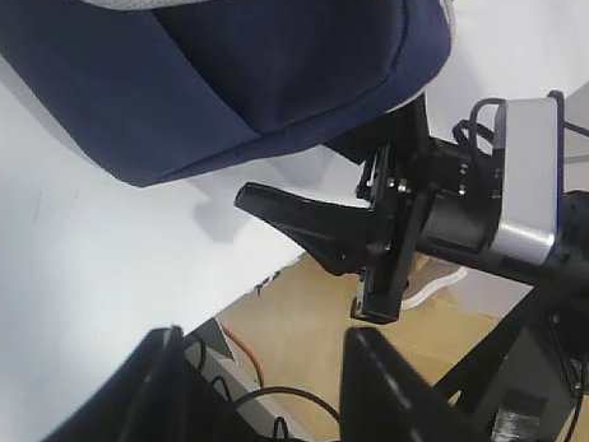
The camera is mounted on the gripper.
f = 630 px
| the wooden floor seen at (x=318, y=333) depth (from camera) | 140.2 cm. |
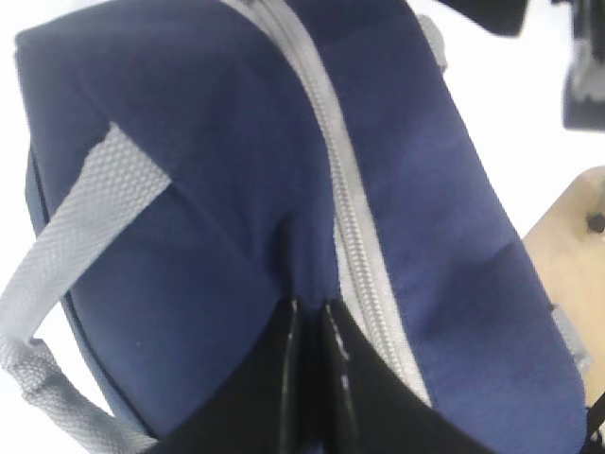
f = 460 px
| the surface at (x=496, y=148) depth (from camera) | 37.6 cm. |
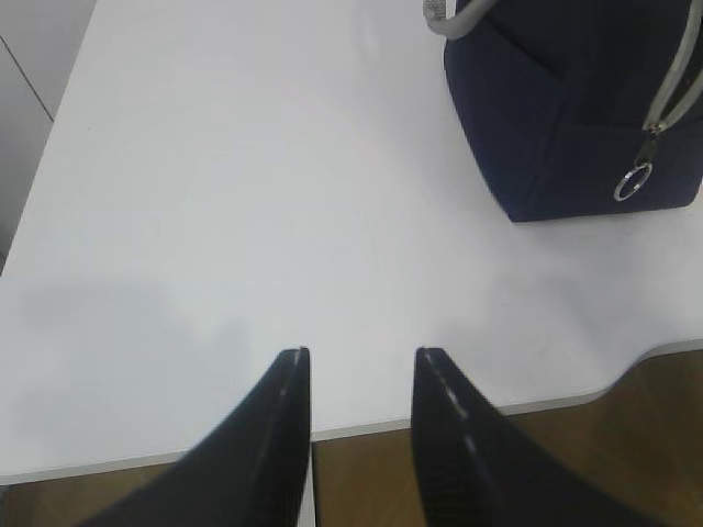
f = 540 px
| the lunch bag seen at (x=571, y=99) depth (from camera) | 32.4 cm. |
